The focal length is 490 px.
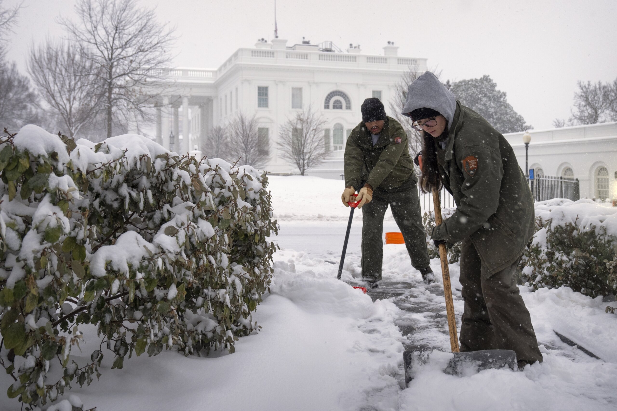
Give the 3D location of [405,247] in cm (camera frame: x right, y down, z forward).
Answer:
(143, 62, 731)

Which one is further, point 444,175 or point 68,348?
point 444,175

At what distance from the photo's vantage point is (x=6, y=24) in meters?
18.5

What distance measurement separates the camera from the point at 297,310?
12.7 ft

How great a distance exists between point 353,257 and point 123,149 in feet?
17.2

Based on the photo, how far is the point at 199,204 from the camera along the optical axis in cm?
241

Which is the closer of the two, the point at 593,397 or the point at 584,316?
the point at 593,397

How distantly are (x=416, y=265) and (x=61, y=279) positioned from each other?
4.13 m

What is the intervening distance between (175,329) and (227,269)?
1.35ft

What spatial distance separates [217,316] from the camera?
2.69 meters

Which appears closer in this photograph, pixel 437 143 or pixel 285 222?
pixel 437 143

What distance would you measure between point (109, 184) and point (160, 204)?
0.93 ft

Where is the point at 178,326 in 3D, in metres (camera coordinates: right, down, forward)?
(-0.68, 0.63, 2.56)

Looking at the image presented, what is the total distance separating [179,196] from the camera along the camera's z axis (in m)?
2.48

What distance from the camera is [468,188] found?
2732mm

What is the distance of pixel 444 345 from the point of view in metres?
3.45

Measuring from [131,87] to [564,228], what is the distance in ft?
67.6

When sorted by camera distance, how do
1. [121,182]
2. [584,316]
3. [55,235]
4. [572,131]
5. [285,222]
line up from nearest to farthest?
1. [55,235]
2. [121,182]
3. [584,316]
4. [285,222]
5. [572,131]

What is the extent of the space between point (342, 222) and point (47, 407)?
1167 centimetres

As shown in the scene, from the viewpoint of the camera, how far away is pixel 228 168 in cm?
304

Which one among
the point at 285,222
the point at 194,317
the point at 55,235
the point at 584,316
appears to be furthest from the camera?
the point at 285,222

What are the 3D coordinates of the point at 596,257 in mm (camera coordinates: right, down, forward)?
(2485, 450, 4250)

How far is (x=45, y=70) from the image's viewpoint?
29266 mm
